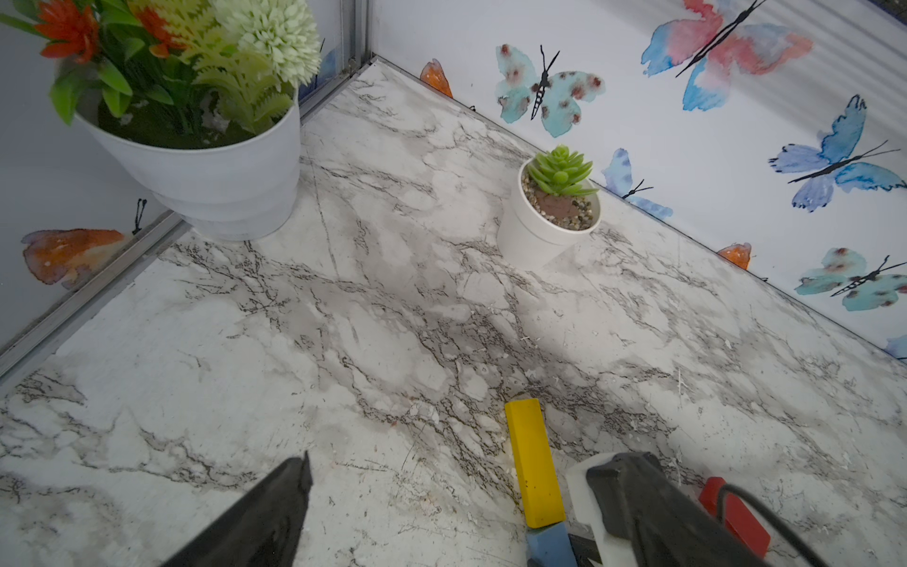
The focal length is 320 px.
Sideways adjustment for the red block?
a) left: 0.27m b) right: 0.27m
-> b
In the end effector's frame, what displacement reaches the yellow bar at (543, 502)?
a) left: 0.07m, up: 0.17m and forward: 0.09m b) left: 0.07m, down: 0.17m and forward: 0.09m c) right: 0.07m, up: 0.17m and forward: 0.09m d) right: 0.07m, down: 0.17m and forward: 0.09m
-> d
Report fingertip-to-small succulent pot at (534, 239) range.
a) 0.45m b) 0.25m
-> b
